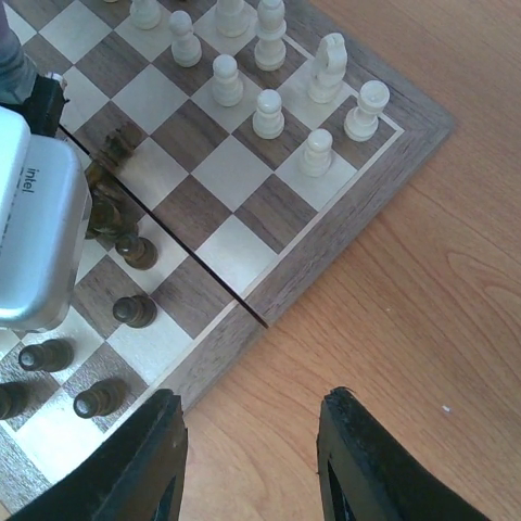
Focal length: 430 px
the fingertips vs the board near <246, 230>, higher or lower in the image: lower
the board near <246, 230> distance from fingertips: 0.126 meters
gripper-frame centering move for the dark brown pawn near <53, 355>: left: 0.089 meters and down: 0.049 meters
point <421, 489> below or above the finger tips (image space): below
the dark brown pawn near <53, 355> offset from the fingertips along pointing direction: 0.080 meters
